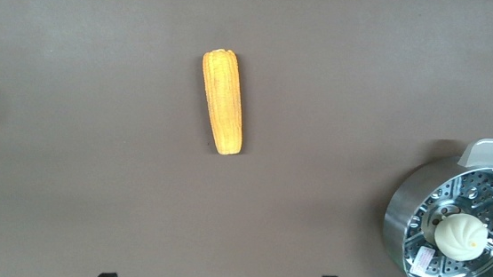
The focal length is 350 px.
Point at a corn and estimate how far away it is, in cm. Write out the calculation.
Position in the image: (220, 61)
Endpoints: (218, 50), (230, 154)
Span in pixels = √((230 − 218)² + (154 − 50)²) = 105 px
Actual span ≈ 15.3 cm
Depth = focal length × actual span / span in pixels = 350 × 15.3 / 105 = 51.0 cm
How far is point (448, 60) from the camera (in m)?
0.530
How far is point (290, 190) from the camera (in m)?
0.574
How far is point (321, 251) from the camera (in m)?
0.601
